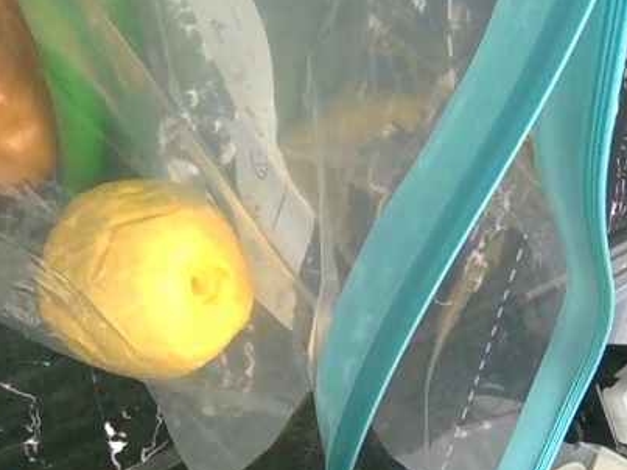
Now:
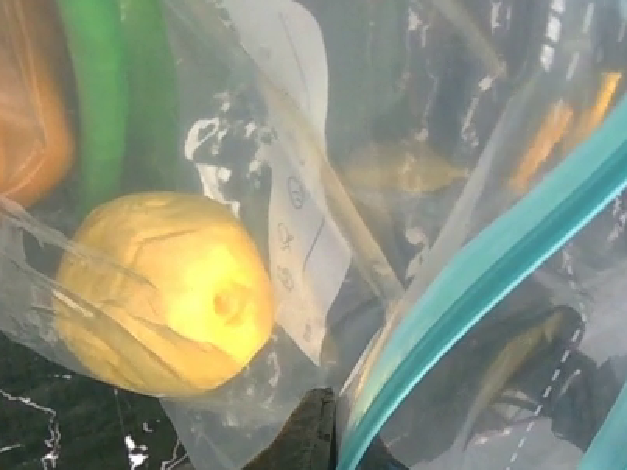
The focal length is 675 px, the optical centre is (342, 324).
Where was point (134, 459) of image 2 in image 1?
[114, 446]
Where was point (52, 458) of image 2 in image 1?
[33, 443]
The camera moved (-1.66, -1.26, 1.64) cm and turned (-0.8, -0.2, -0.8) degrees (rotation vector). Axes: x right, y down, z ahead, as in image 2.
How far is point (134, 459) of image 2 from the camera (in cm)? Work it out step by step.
Same point in image 1: (114, 446)
Lens distortion: small
Without the rotation = (114, 446) rotated by (0.8, 0.2, 0.8) degrees = (116, 433)
Shift in y = 433 - 459 = -26 px
Pixels from centre = 433 - 324 = 109 px
Depth = (focal length × move down - pixels from centre × move ahead) / shift = (675 × (-1.26) - 109 × 1.64) / (-26) = (-850.5 - 178.76) / (-26) = -1029.26 / (-26) = 39.6 cm
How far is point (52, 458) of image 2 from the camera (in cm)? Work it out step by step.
Same point in image 1: (33, 443)
Lens distortion: small
Without the rotation = (33, 443) rotated by (0.8, 0.2, 0.8) degrees = (35, 429)
Shift in y = 429 - 458 = -29 px
Pixels from centre = 429 - 324 = 105 px
Depth = (focal length × move down - pixels from centre × move ahead) / shift = (675 × (-1.26) - 105 × 1.64) / (-29) = (-850.5 - 172.2) / (-29) = -1022.7 / (-29) = 35.3 cm
